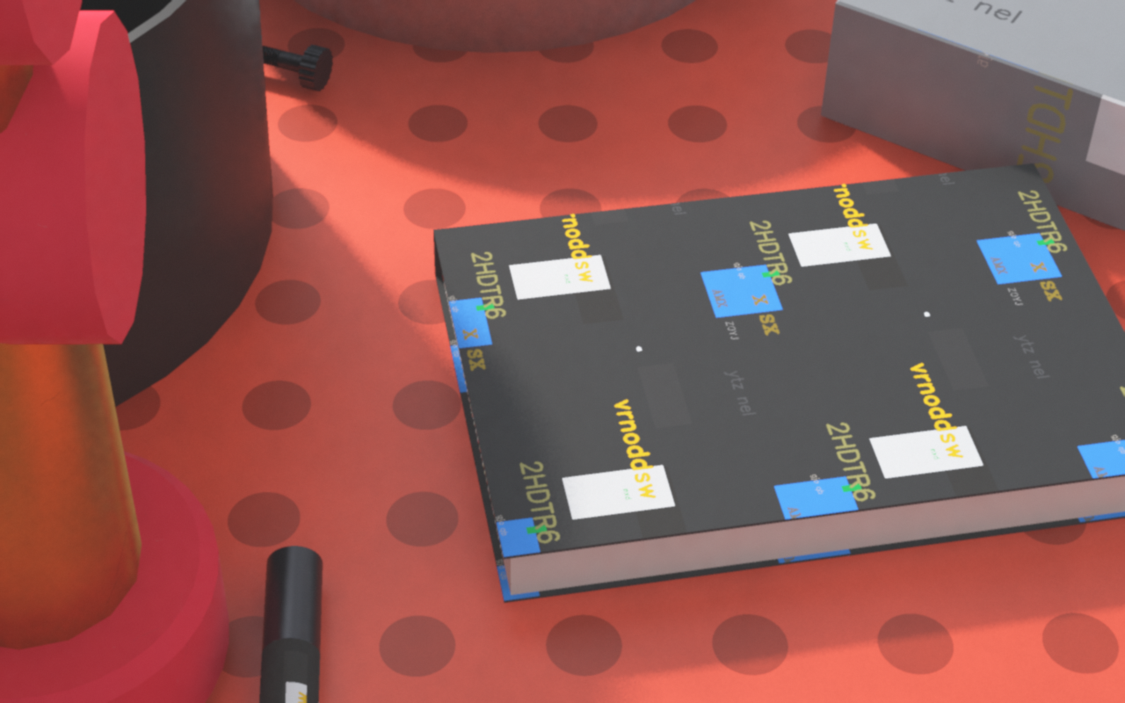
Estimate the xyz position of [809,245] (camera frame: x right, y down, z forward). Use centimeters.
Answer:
(7.2, -3.1, 60.6)

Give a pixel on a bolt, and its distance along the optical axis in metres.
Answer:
[304, 65], 0.674 metres

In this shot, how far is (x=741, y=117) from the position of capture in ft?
2.223

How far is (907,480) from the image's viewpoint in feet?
1.778

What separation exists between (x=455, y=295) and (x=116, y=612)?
0.484ft

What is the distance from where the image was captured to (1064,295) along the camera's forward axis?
1.945 feet

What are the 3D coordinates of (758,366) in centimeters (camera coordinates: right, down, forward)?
(5.4, 0.4, 57.0)

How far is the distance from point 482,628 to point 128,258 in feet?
0.500

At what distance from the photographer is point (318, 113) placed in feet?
2.216

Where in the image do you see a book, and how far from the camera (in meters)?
(781,378), 0.568 meters

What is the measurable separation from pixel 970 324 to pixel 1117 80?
9.6cm

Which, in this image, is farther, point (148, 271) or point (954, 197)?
point (954, 197)

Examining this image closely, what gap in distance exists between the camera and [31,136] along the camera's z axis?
38.1 centimetres

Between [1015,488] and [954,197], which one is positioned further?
[954,197]

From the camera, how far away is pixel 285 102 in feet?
2.229

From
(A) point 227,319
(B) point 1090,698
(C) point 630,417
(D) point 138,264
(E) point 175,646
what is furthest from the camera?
(A) point 227,319

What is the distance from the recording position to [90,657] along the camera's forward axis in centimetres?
47.7

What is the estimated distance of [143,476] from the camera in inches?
20.33

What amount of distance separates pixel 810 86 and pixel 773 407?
16.7cm
